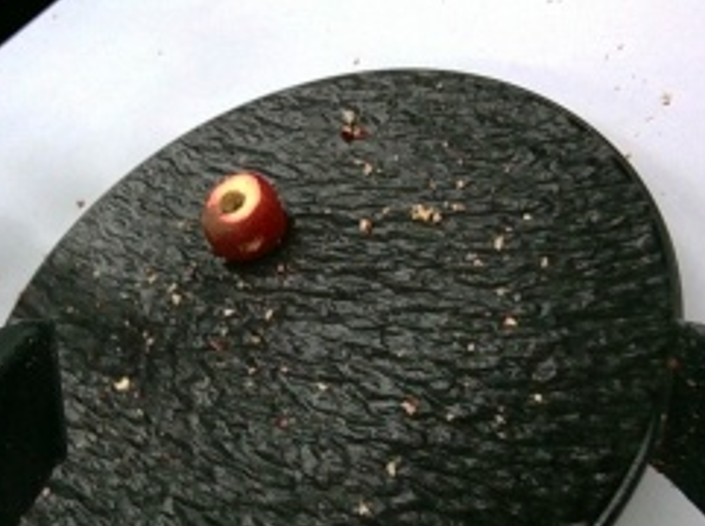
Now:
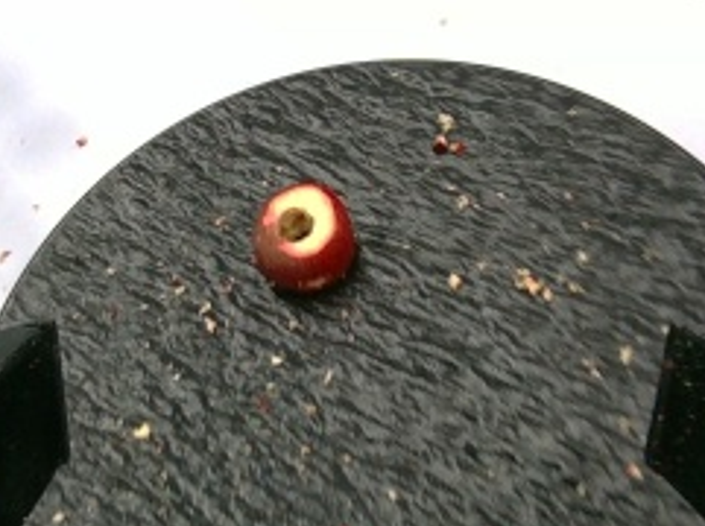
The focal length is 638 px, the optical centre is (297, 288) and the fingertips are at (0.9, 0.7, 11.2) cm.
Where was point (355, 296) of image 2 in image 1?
[289, 254]
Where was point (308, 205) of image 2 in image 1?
[240, 186]
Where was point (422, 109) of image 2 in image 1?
[331, 112]
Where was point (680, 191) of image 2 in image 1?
[529, 119]
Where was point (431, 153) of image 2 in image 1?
[341, 142]
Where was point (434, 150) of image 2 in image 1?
[343, 139]
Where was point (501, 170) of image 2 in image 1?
[395, 141]
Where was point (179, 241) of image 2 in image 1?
[151, 244]
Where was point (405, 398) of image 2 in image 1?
[330, 316]
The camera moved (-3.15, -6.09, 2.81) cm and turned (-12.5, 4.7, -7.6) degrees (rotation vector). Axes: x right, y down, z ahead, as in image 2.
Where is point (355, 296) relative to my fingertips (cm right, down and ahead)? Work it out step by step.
Match in image 1: (289, 254)
Lens distortion: small
Without the rotation = (289, 254) rotated by (12.5, -4.7, 7.6) degrees = (249, 106)
Parallax in y = 106 - 296 = -190 px
Pixels from centre = 106 - 288 = -182 px
Depth = (focal length * move down - pixels from centre * move ahead) / parallax = (638 * (-6.09) - (-182) * 2.81) / (-190) = (-3885.42 - (-511.42)) / (-190) = -3374 / (-190) = 17.8 cm
Right of the camera = (x - centre x) * depth / focal length = (355 - 297) * 17.8 / 638 = 1.6 cm
Down from the camera = (y - centre y) * depth / focal length = (296 - 288) * 17.8 / 638 = 0.2 cm
Offset = (right, down, depth) - fingertips = (1.6, 0.2, 17.8) - (0.9, 0.7, 11.2) = (0.7, -0.5, 6.6) cm
Is that point where the fingertips would close? no
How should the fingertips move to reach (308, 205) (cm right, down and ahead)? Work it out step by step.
Match in image 1: (240, 186)
Lens distortion: small
Without the rotation = (240, 186) rotated by (12.5, -4.7, 7.6) degrees = (206, 23)
Parallax in y = 23 - 205 = -182 px
Pixels from centre = 23 - 288 = -265 px
Depth = (focal length * move down - pixels from centre * move ahead) / parallax = (638 * (-6.09) - (-265) * 2.81) / (-182) = (-3885.42 - (-744.65)) / (-182) = -3140.77 / (-182) = 17.3 cm
Right of the camera = (x - centre x) * depth / focal length = (308 - 297) * 17.3 / 638 = 0.3 cm
Down from the camera = (y - centre y) * depth / focal length = (205 - 288) * 17.3 / 638 = -2.3 cm
Offset = (right, down, depth) - fingertips = (0.3, -2.3, 17.3) - (0.9, 0.7, 11.2) = (-0.6, -3.0, 6.1) cm
Is that point where the fingertips would close? no
